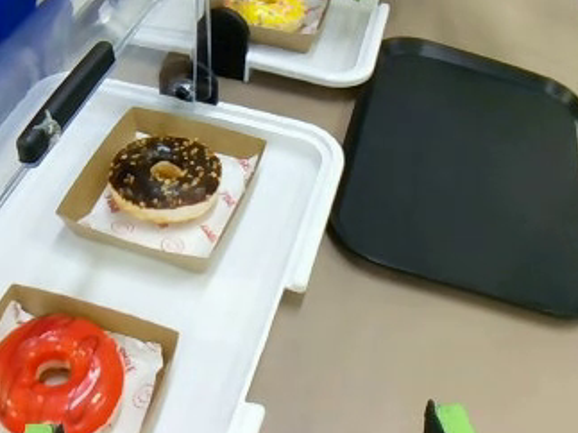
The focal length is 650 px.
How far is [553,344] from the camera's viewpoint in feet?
1.622

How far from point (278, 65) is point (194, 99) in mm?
114

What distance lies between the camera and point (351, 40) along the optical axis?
2.402 ft

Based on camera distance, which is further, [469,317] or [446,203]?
[446,203]

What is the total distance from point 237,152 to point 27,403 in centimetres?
29.0

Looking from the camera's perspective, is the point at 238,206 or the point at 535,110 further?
the point at 535,110

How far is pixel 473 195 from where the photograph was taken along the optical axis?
595mm

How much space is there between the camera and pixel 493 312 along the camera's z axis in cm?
50.9

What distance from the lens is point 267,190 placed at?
553 millimetres

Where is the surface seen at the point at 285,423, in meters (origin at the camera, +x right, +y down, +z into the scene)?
(0.000, 0.139, 0.424)

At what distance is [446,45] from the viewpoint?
2.430 feet

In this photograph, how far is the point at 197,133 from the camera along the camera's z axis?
570mm

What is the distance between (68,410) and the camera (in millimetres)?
369

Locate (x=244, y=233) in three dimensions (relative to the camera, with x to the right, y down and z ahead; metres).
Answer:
(-0.036, 0.014, 0.519)

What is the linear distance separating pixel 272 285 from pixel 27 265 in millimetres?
189

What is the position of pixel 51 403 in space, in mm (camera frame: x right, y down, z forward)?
(-144, 116, 368)

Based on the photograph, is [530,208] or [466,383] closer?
[466,383]

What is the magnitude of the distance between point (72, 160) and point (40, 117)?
256 millimetres

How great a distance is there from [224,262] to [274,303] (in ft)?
0.186

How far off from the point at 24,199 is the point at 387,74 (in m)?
0.407

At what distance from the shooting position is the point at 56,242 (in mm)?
486

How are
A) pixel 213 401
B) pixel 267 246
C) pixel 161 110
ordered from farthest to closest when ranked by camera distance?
pixel 161 110 > pixel 267 246 > pixel 213 401

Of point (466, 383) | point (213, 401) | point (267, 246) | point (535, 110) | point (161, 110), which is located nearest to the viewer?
point (213, 401)
